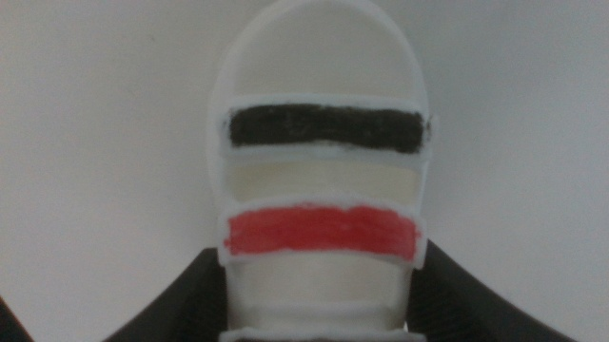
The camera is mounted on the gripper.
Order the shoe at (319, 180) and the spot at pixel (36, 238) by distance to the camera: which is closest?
The shoe at (319, 180).
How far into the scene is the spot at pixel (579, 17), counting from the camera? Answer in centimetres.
About 11 cm.
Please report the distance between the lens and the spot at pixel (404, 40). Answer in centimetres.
About 11 cm.
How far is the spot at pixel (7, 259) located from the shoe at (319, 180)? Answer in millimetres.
About 110 mm.
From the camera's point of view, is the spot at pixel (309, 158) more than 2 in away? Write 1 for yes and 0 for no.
1
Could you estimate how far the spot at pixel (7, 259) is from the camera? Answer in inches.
About 5 in.
